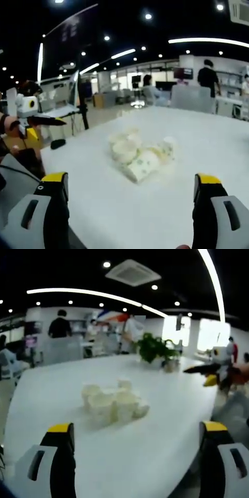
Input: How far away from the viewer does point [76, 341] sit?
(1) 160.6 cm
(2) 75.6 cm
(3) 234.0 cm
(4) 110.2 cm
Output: (4)
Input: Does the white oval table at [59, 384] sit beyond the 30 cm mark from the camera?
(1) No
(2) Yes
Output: (2)
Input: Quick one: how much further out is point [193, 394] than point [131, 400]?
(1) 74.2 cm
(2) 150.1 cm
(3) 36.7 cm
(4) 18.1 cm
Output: (4)
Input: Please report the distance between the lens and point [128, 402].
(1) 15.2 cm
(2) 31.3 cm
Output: (2)
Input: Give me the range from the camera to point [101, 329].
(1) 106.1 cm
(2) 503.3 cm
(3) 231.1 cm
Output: (2)
